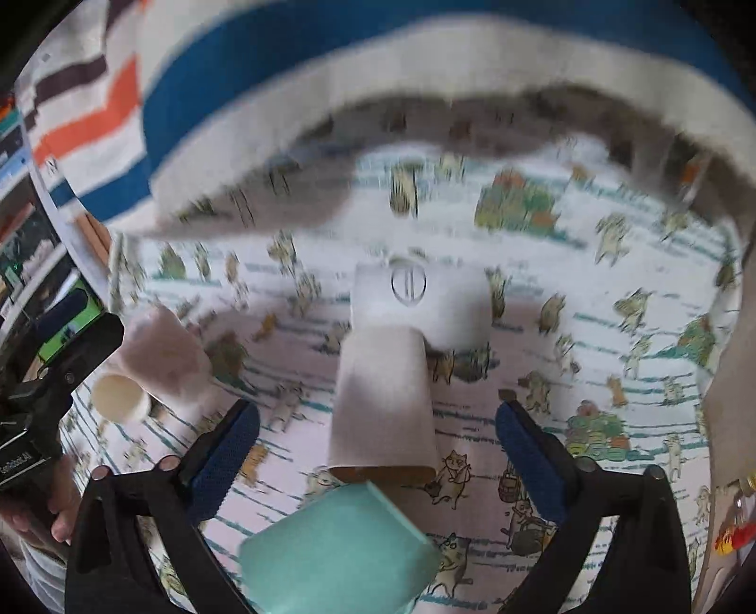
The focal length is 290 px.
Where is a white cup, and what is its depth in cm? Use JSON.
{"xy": [421, 302], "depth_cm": 21.7}
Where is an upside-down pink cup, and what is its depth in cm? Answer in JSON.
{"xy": [161, 352], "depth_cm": 21.2}
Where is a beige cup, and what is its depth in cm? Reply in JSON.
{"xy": [383, 402], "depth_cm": 17.5}
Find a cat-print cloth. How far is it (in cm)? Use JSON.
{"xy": [591, 340], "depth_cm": 24.5}
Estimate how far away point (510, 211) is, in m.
0.22
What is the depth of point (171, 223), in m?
0.35
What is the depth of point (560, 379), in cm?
23.6
